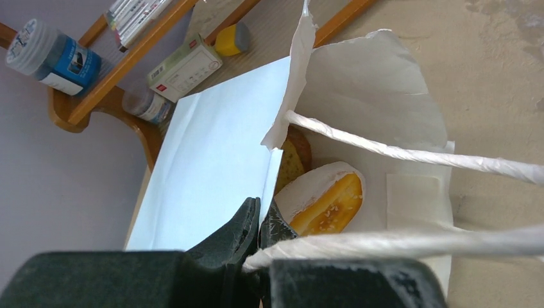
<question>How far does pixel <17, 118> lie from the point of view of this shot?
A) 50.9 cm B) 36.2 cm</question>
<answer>B</answer>
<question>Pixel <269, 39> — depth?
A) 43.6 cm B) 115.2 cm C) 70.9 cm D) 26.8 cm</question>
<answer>A</answer>
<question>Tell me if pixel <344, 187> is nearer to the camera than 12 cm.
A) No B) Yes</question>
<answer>A</answer>
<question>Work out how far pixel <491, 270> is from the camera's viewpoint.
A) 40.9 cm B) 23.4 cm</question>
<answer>B</answer>
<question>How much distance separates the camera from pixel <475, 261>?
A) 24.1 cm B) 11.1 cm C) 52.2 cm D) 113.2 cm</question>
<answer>A</answer>
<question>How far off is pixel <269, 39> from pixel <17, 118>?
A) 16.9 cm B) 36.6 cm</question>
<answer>B</answer>
